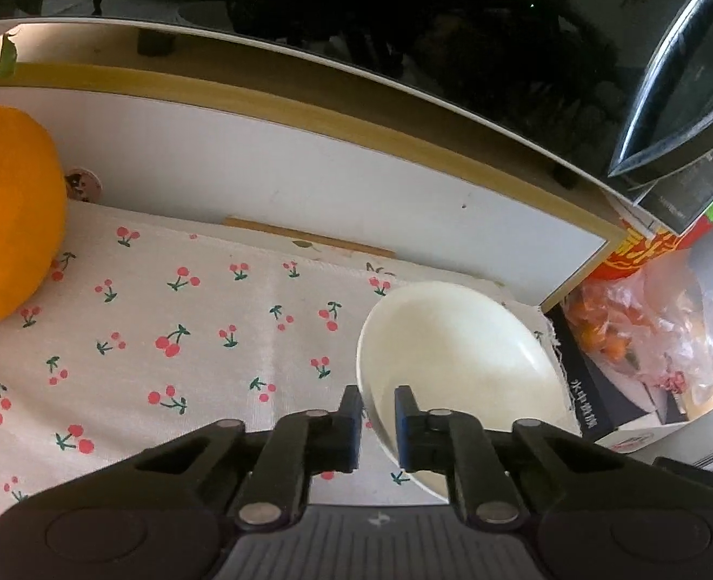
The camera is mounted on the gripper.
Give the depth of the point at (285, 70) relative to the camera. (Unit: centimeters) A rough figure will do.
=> 21
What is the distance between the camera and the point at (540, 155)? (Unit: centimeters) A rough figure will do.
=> 29
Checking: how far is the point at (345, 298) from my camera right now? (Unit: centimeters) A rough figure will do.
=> 23
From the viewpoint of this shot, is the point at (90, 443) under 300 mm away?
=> Yes.
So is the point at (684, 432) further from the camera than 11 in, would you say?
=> Yes.
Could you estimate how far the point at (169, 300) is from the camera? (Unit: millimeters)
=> 189
